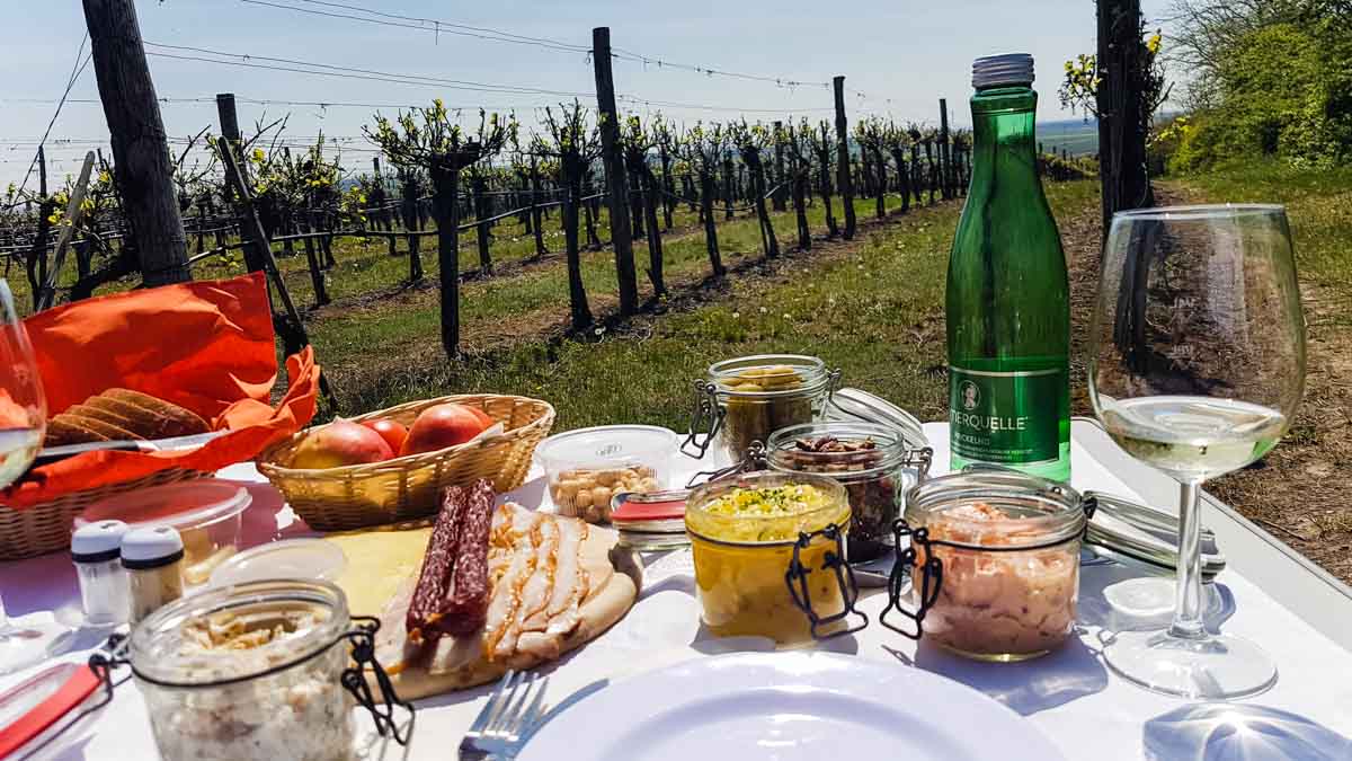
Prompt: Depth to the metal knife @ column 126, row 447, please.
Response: 82.9 cm

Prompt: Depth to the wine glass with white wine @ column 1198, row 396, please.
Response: 60.4 cm

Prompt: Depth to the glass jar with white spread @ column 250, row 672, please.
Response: 53.6 cm

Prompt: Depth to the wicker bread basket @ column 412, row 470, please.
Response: 83.1 cm

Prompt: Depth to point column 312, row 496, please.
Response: 83.6 cm

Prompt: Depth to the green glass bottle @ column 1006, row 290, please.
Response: 84.2 cm

